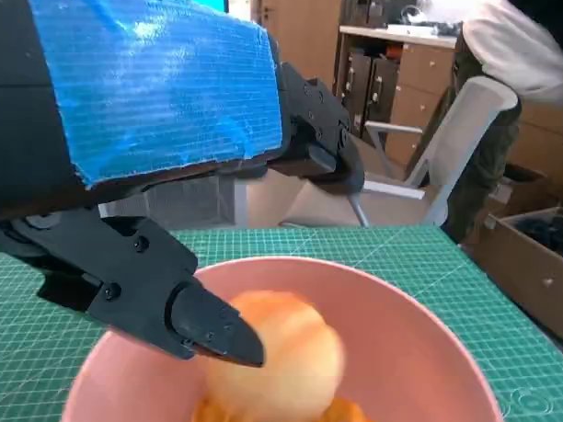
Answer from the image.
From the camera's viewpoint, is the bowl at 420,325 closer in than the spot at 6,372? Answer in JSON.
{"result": true}
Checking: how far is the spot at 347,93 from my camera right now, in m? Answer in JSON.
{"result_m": 3.286}
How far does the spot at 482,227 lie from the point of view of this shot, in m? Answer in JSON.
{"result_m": 1.483}
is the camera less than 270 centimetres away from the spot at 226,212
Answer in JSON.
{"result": true}
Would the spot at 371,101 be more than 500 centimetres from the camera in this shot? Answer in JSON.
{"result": false}
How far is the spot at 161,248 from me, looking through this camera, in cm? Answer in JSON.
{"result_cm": 9.8}
